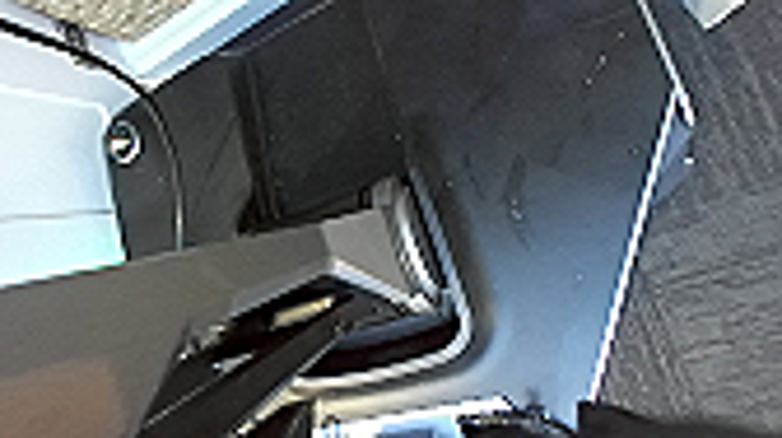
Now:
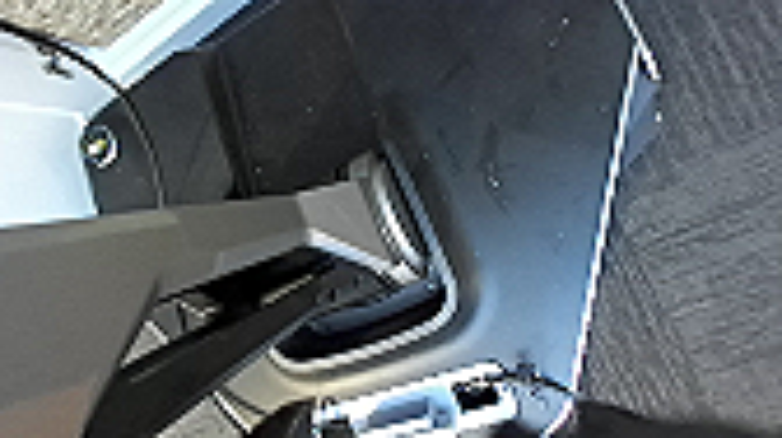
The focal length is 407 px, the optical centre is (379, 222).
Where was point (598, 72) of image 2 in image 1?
[633, 114]
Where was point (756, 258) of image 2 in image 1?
[777, 306]
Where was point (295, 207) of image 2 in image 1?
[319, 235]
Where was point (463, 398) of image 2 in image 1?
[468, 430]
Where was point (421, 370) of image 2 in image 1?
[428, 398]
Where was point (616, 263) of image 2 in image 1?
[631, 300]
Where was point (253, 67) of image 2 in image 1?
[281, 76]
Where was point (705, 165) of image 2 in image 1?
[729, 207]
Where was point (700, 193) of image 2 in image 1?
[723, 235]
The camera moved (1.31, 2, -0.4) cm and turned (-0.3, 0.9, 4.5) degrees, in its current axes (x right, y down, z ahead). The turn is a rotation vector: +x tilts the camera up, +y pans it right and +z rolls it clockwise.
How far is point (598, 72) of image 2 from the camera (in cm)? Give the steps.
Match in image 1: (633, 114)
Lens distortion: small
With the camera's turn undone = (633, 114) rotated by (0.3, -0.9, -4.5) degrees = (615, 94)
Disparity in y = 94 - 72 = 22 px
Pixels from centre = 94 - 222 = -128 px
Depth = (focal length × move down - pixels from centre × move ahead) / disparity = (407 × 2 - (-128) × (-0.4)) / 22 = (814 - 51.2) / 22 = 762.8 / 22 = 34.7 cm
